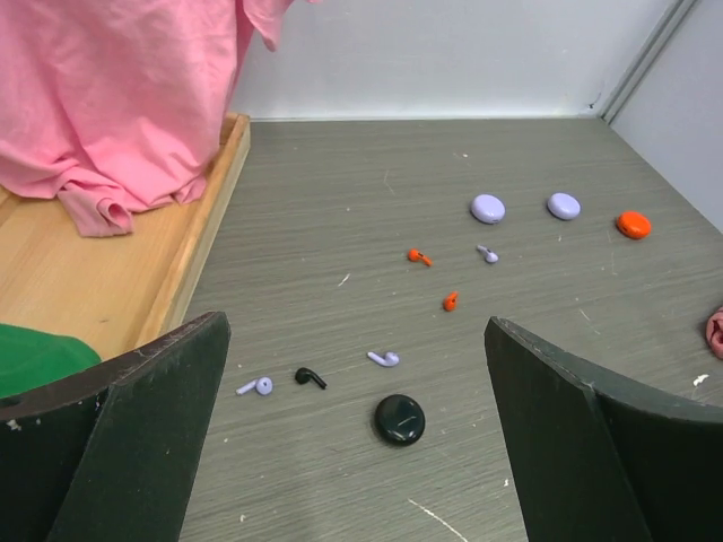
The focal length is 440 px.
Range to the surface at (44, 436)? Use a full sentence.
Looking through the camera, the surface at (44, 436) is about 0.06 m away.

Ranking the surface at (521, 353) and the surface at (84, 32) by distance from the camera, which comes out farther? Use a full sentence.
Of the surface at (521, 353) and the surface at (84, 32), the camera is farther from the surface at (84, 32).

From where the camera stands, is the surface at (46, 393) or the surface at (59, 314) closer? Use a full sentence.
Between the surface at (46, 393) and the surface at (59, 314), the one that comes first in depth is the surface at (46, 393).

How far is the surface at (688, 262) from where the picture was taken? Use a full sentence.
As far as I can tell, the surface at (688, 262) is 0.67 m from the camera.

distance camera the surface at (674, 208)
Use a full sentence.
The surface at (674, 208) has a depth from the camera of 0.76 m.

